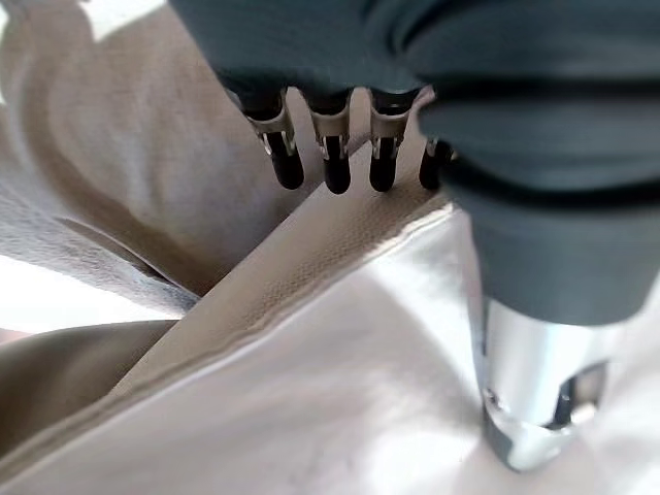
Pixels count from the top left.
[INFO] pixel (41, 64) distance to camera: 22.1 cm.
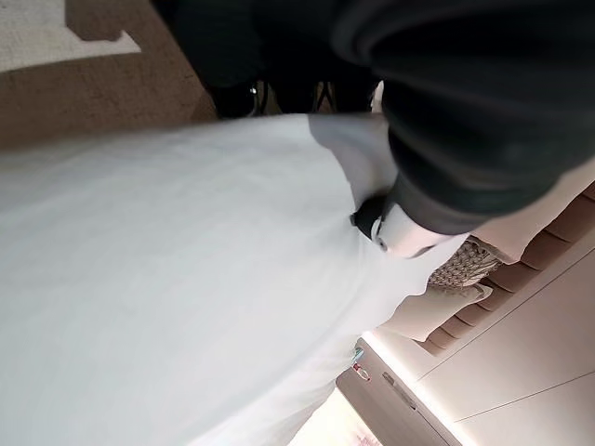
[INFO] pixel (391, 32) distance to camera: 12.3 cm.
